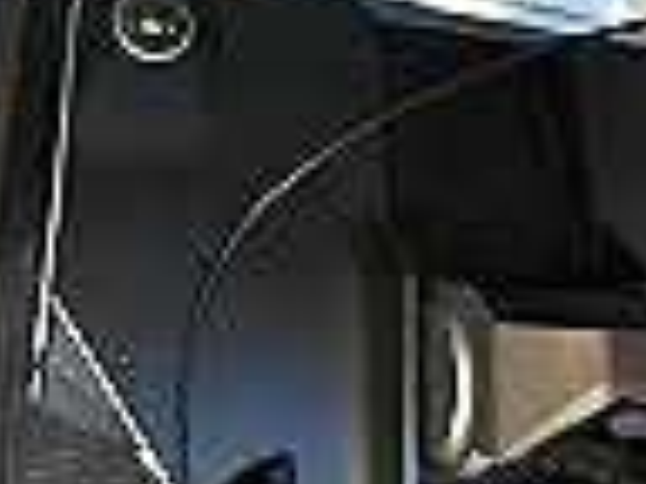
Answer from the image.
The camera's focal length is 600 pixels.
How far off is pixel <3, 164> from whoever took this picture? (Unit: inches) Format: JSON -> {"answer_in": 25.8}
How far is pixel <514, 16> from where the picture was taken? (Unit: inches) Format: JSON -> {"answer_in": 29.8}
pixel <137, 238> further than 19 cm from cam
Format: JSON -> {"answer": true}
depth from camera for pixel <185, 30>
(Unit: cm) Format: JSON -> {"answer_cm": 42.9}
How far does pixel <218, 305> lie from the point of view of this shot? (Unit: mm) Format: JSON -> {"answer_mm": 401}
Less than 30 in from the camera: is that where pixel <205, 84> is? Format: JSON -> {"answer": true}
